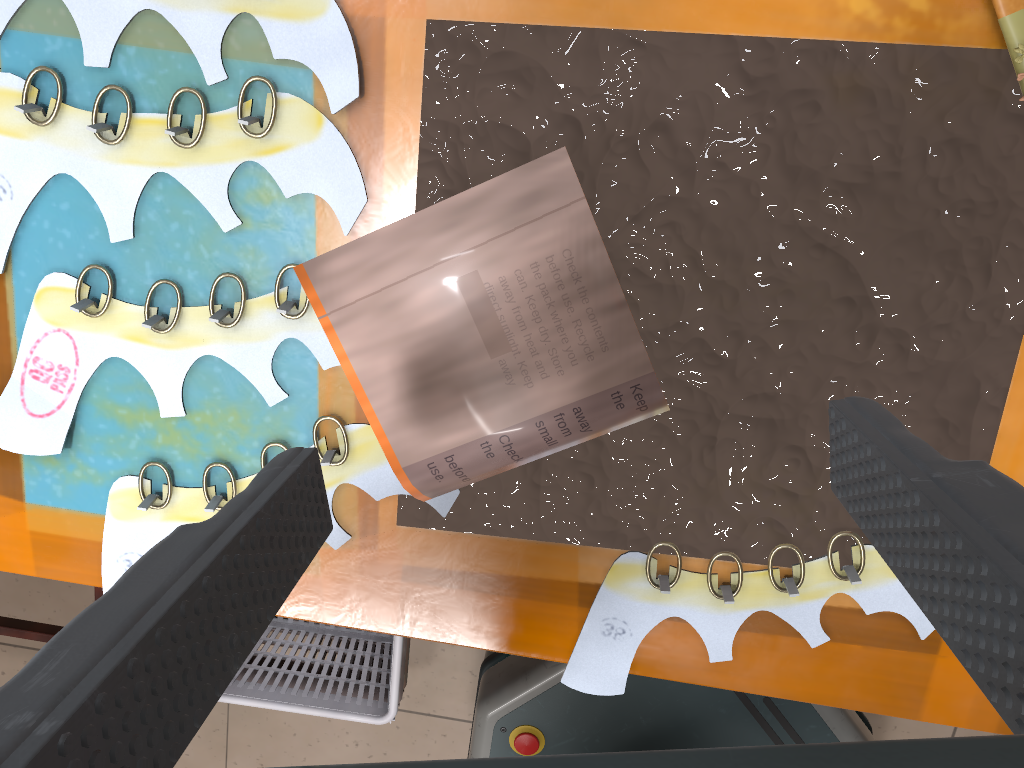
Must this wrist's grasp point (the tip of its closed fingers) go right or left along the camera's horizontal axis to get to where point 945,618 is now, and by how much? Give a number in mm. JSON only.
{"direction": "right", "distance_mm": 59}

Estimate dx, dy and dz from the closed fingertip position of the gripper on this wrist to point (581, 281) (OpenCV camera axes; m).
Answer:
(0.009, -0.055, 0.061)

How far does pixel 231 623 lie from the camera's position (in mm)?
154

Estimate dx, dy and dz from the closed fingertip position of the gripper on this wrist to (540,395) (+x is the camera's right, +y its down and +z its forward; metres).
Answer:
(-0.005, -0.017, 0.073)

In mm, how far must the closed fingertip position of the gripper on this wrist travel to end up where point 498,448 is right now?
84

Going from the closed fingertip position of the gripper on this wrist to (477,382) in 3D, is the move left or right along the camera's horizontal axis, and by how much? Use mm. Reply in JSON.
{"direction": "left", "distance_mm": 27}

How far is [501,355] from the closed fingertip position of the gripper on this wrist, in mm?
79

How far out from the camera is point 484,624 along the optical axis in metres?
0.472

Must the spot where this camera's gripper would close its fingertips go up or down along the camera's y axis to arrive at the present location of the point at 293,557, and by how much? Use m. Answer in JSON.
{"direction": "down", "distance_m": 0.019}

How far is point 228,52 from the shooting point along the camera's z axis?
1.300 ft

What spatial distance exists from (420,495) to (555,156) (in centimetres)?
13.2

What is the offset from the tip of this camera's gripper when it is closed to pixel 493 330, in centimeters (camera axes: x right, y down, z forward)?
(-2.1, -4.0, 6.8)

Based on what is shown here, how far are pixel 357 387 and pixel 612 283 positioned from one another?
0.096 m

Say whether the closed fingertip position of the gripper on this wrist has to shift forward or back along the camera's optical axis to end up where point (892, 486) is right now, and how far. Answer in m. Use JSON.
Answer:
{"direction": "back", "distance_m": 0.050}

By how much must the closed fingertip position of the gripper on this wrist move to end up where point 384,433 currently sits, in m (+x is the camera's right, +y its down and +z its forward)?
(-0.060, -0.004, 0.082)

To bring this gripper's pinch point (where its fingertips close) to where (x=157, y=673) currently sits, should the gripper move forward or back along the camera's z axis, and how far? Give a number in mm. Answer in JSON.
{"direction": "back", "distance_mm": 77}

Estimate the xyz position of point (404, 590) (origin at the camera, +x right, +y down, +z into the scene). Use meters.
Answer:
(-0.063, 0.121, 0.470)

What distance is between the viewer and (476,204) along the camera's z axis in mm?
264

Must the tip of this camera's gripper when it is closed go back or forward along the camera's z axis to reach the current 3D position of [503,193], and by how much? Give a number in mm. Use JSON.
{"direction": "forward", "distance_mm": 55}

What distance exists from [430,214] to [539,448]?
9.1cm
